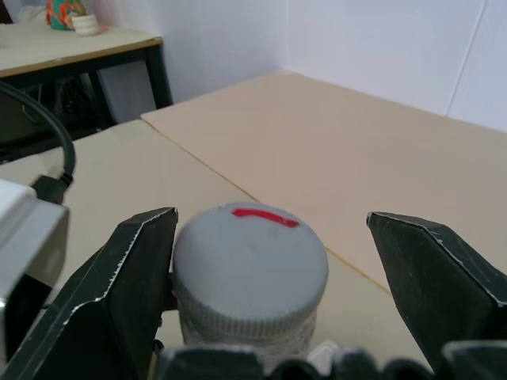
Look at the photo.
[request] Would you mind estimating how wide the lid is? Round it.
[reply] approx. 4cm
[request] How far is the lid from me, looking through this camera? Round it.
[reply] approx. 9cm
